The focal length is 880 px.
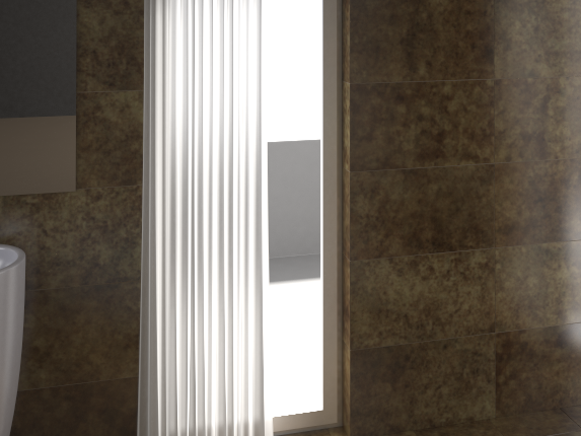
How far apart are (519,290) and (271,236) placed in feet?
8.79

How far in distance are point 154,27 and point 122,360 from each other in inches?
49.1

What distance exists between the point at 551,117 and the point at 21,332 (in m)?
2.22

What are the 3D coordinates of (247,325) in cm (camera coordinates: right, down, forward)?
(-16, 39, 363)

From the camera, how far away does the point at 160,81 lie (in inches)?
132

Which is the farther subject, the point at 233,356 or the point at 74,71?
the point at 233,356

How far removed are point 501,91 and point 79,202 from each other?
1742 mm

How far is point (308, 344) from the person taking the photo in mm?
4897

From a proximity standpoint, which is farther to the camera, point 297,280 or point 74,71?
point 297,280

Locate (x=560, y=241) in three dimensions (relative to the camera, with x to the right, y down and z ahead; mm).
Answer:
(1168, 108, 3886)

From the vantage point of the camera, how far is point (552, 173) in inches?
150

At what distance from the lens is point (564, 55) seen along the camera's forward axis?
12.1ft

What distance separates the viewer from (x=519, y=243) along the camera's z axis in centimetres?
384

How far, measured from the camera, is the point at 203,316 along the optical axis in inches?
141

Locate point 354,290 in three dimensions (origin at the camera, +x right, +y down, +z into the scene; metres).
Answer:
(0.26, 0.28, 3.73)

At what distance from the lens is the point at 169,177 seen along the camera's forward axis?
342 centimetres

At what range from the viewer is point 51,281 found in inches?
137

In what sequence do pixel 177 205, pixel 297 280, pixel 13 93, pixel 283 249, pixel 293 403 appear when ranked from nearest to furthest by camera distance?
pixel 13 93 < pixel 177 205 < pixel 293 403 < pixel 297 280 < pixel 283 249

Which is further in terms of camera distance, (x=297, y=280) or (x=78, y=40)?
(x=297, y=280)

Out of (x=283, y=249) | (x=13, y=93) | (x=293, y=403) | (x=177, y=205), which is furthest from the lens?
(x=283, y=249)

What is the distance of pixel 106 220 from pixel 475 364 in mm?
1645

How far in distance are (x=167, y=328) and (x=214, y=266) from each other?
0.27m

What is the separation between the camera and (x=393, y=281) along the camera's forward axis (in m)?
3.76
